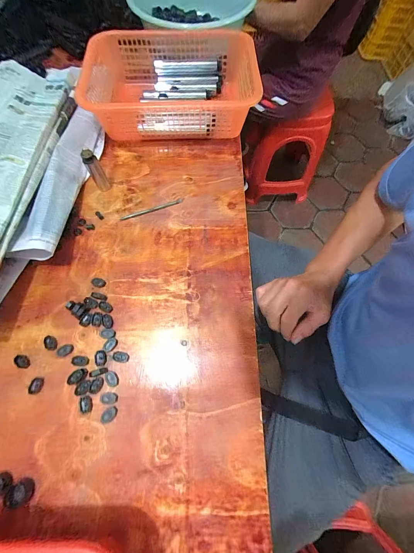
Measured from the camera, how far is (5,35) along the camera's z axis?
0.567m

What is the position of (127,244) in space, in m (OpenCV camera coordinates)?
(-0.139, -0.055, 0.412)

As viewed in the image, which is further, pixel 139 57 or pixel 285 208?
pixel 285 208

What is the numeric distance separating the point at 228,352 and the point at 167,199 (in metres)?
0.295

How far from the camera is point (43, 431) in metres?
0.309

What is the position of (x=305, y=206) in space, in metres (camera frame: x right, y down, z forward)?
(0.501, -0.354, 1.204)

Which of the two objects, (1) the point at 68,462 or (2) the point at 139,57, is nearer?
(1) the point at 68,462

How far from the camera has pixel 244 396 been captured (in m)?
0.326

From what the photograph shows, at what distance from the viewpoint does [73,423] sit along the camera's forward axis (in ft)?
1.027

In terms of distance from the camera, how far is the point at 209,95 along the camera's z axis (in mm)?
535

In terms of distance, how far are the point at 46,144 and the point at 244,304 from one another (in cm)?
43.7

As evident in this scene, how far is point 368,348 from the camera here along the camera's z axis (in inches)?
11.74

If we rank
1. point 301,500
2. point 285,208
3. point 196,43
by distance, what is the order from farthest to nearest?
point 285,208, point 196,43, point 301,500

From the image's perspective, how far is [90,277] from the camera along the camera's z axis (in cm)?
38.6

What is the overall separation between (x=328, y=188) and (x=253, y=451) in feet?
4.496

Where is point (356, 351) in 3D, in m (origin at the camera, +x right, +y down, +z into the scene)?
(0.201, 0.101, 0.318)

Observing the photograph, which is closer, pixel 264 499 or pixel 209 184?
pixel 264 499

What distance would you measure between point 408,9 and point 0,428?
2.403 meters

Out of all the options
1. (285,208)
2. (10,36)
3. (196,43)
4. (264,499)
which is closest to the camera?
(264,499)

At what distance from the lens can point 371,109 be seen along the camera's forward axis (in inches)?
54.34

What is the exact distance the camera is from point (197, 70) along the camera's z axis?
0.529 meters

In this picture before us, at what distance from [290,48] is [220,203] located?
52.5cm

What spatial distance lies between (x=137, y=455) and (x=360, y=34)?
3.650 ft
